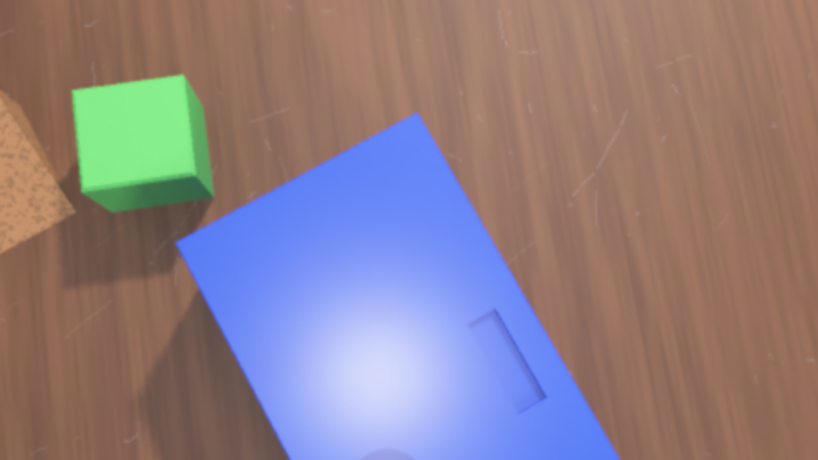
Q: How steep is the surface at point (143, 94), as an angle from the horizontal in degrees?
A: 0
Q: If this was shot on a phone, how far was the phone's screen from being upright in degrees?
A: 80
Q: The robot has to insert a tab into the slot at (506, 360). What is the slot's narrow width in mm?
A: 12
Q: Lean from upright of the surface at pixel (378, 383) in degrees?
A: 90
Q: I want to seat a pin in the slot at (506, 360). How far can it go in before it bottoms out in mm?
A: 3
